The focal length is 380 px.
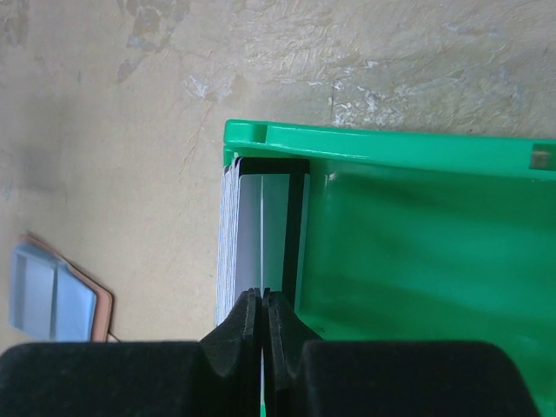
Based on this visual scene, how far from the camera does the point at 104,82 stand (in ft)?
1.009

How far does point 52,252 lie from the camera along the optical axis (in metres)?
0.381

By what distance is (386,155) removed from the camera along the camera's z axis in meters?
0.119

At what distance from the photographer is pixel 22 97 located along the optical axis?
37.9 cm

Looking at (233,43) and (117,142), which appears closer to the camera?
(233,43)

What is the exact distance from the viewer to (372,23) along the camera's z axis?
19.2 centimetres

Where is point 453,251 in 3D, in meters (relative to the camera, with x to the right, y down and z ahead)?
(0.084, 0.021, 0.182)

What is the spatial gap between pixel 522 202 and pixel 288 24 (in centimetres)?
15.2

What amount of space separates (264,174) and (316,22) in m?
0.095

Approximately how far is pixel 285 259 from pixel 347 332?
0.187 ft

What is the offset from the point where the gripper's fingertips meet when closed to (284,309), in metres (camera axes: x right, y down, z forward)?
(0.008, -0.008, -0.033)

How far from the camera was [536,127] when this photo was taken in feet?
0.529

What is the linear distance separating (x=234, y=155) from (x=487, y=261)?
0.414 feet

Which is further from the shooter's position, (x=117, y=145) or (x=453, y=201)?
(x=117, y=145)

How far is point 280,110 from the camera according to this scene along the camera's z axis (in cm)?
22.4

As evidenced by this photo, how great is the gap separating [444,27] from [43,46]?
1.157 feet

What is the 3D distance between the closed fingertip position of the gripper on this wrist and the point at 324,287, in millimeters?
81

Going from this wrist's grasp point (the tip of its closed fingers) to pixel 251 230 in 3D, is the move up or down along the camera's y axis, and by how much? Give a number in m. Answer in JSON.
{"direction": "up", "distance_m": 0.027}

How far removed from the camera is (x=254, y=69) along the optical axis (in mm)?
231

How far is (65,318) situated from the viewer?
356mm

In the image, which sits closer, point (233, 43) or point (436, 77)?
point (436, 77)

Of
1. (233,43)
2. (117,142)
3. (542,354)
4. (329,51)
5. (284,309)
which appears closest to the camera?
(284,309)

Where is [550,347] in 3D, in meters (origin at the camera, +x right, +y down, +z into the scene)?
(0.119, 0.061, 0.165)

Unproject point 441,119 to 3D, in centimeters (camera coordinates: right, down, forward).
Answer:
(7.7, -4.2, 18.0)

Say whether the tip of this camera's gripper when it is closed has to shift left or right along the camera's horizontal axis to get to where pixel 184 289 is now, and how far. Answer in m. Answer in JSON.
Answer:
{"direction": "left", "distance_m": 0.065}

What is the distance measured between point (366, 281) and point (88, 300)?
0.256m

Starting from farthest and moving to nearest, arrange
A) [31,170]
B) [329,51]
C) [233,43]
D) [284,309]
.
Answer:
1. [31,170]
2. [233,43]
3. [329,51]
4. [284,309]
